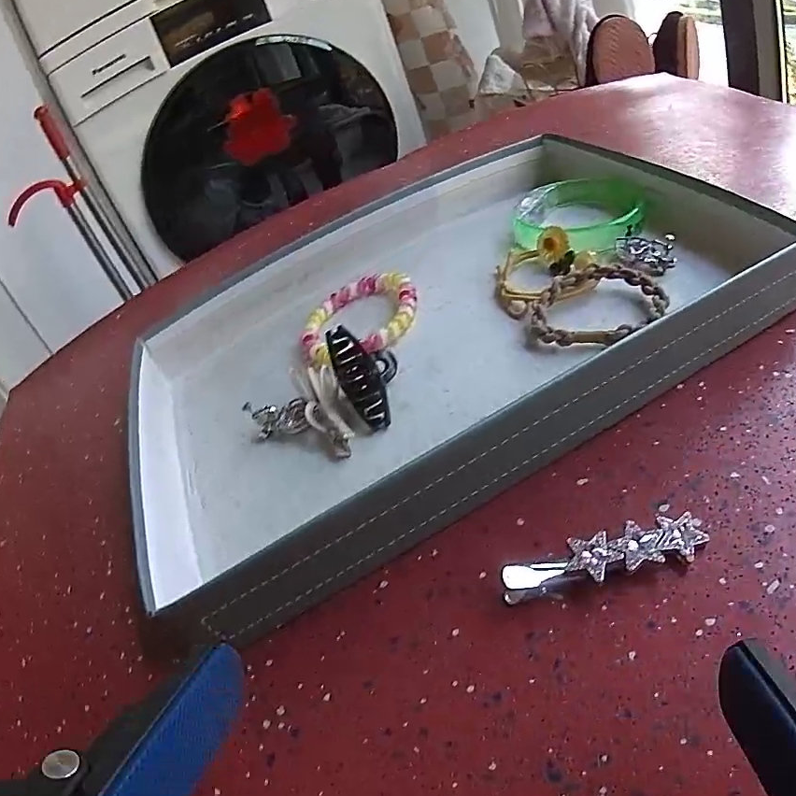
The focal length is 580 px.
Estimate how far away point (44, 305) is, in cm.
82.2
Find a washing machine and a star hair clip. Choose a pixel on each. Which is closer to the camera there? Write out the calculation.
Washing machine: at (252, 88), depth ≈ 78.5 cm
Star hair clip: at (595, 556), depth ≈ 16.3 cm
Compare the depths: 16.3 < 78.5
Answer: star hair clip
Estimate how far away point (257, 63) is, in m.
0.759
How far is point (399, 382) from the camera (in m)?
0.243
